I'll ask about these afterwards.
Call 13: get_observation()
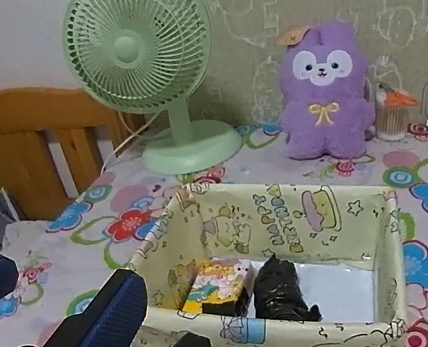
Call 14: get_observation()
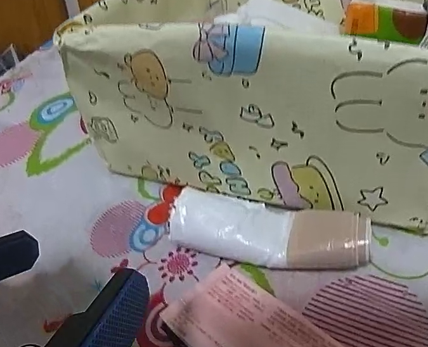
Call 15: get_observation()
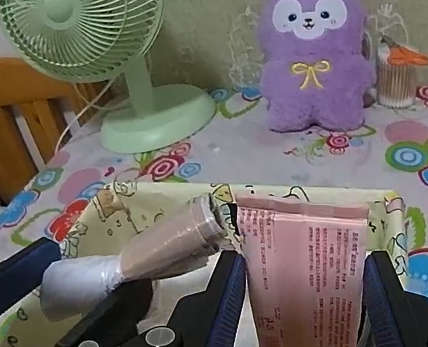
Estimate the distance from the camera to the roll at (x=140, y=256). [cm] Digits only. 13.6
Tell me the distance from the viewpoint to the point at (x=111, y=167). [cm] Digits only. 49.0
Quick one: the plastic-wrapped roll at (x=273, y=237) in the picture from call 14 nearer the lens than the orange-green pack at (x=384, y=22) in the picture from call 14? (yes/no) yes
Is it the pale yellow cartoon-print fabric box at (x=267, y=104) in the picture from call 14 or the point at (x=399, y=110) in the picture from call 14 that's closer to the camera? point at (x=399, y=110) in the picture from call 14
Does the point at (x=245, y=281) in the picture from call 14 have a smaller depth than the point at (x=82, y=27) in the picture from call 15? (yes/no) yes
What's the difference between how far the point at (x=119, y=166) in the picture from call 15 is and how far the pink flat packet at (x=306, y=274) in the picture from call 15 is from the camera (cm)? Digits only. 36.9
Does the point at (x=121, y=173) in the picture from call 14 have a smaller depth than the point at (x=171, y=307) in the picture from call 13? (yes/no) yes
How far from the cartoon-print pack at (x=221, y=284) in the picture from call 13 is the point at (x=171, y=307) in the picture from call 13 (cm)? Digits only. 5.1
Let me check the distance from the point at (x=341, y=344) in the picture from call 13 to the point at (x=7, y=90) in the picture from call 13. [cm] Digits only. 94.3
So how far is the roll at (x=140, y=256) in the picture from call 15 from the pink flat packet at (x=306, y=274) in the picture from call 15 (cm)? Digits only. 5.8
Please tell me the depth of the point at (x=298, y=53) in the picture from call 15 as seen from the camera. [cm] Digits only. 42.9
